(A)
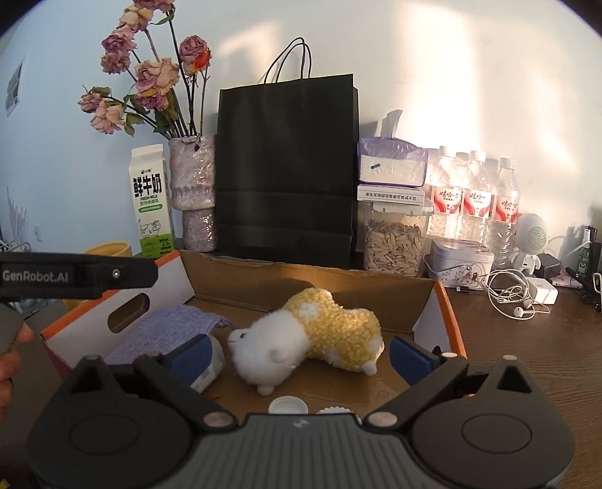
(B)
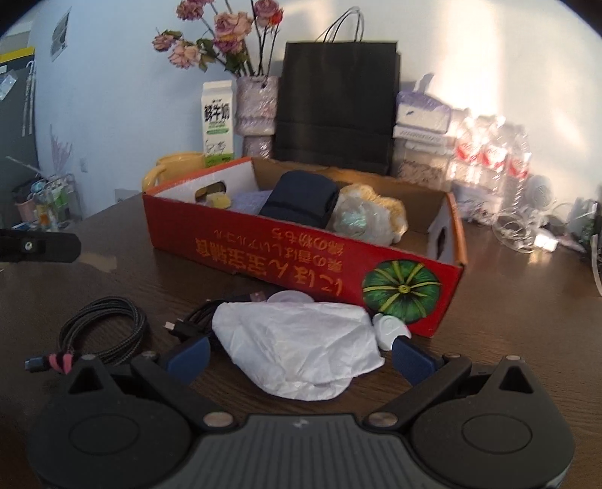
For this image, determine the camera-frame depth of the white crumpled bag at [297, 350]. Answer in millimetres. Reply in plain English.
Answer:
Estimated at 173mm.
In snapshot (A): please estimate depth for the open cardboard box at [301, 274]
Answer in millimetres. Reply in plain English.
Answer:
I'd say 314mm.
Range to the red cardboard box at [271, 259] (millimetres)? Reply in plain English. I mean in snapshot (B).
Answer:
The camera is 236mm from the red cardboard box at [271, 259].
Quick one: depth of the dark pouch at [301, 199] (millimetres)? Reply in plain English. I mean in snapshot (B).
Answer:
Maybe 284mm.
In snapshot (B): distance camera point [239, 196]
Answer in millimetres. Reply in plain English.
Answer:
Point [239, 196] sits about 322mm away.
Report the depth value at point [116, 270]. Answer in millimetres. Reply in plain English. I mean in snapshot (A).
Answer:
Estimated at 126mm.
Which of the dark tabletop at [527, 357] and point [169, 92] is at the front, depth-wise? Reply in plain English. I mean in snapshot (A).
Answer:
The dark tabletop at [527, 357] is nearer the lens.
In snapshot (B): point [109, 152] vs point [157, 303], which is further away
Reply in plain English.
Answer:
That's point [109, 152].
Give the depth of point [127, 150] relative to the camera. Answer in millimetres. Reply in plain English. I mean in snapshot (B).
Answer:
Depth: 960mm.
